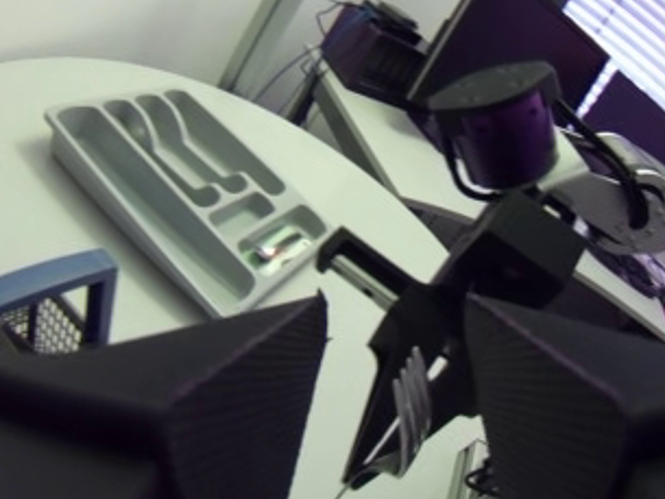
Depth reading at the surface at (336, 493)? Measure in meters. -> 0.449 metres
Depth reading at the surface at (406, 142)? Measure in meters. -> 1.307 metres
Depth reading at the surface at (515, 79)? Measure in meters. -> 0.232 metres
